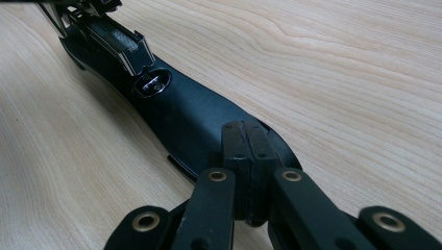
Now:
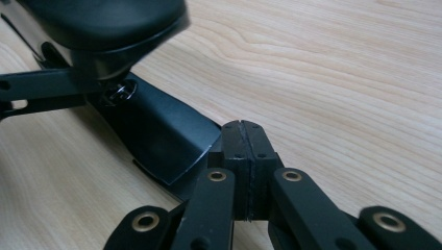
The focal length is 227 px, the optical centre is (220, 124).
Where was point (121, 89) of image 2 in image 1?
[154, 79]
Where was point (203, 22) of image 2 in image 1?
[237, 12]
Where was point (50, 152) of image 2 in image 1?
[77, 143]
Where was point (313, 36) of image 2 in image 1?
[361, 31]
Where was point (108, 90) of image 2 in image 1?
[140, 80]
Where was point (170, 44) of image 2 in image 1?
[201, 34]
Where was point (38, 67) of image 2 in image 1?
[64, 53]
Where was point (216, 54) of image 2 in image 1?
[252, 47]
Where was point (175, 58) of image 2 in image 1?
[208, 50]
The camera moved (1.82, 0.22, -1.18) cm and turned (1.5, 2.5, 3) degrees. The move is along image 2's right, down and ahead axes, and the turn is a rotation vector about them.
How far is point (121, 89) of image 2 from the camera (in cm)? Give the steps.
In image 1: (154, 79)
Lens distortion: small
Corrected for the turn = (154, 79) rotated by (-1.5, -2.5, -3) degrees = (141, 88)
Parallax in x = 141 − 121 = 20 px
Pixels from centre = 141 − 220 = -79 px
Depth = (focal length × move right − pixels from centre × move ahead) / parallax = (227 × 1.82 − (-79) × (-1.18)) / 20 = (413.14 − 93.22) / 20 = 319.92 / 20 = 16.0 cm
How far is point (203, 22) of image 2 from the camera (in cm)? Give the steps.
In image 1: (237, 12)
Lens distortion: small
Corrected for the turn = (237, 12) rotated by (-1.5, -2.5, -3) degrees = (221, 19)
Parallax in x = 221 − 203 = 18 px
Pixels from centre = 221 − 220 = 1 px
Depth = (focal length × move right − pixels from centre × move ahead) / parallax = (227 × 1.82 − 1 × (-1.18)) / 18 = (413.14 − (-1.18)) / 18 = 414.32 / 18 = 23.0 cm
